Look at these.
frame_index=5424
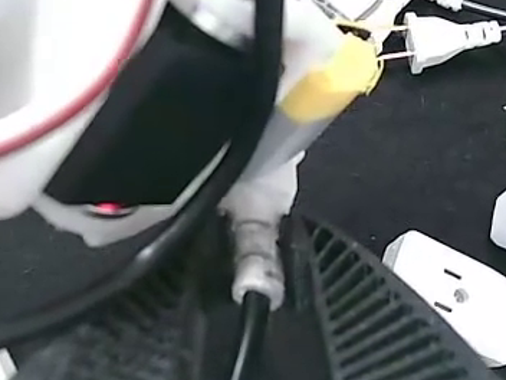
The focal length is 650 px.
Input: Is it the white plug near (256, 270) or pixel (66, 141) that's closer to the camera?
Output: pixel (66, 141)
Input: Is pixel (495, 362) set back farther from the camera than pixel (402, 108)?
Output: no
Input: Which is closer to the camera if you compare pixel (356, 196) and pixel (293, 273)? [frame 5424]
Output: pixel (293, 273)
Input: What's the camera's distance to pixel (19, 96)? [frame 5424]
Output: 7.7 cm
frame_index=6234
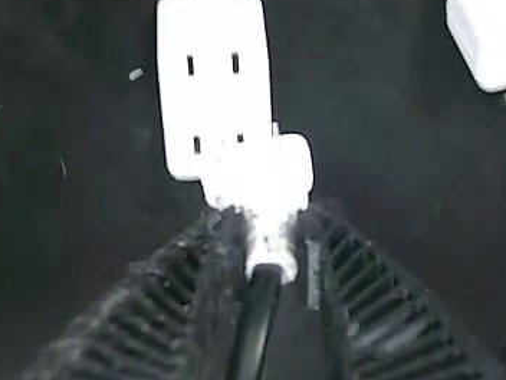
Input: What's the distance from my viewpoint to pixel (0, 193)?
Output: 20.3 cm
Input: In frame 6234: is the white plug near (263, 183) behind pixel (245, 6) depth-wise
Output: no
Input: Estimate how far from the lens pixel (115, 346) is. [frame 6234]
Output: 9.4 cm
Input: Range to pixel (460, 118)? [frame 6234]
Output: 19.6 cm
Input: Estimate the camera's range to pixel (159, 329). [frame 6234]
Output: 9.9 cm
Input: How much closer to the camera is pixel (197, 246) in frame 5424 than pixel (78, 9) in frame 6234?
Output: 6.7 cm
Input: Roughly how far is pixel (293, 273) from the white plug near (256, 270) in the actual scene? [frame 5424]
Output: 0.7 cm
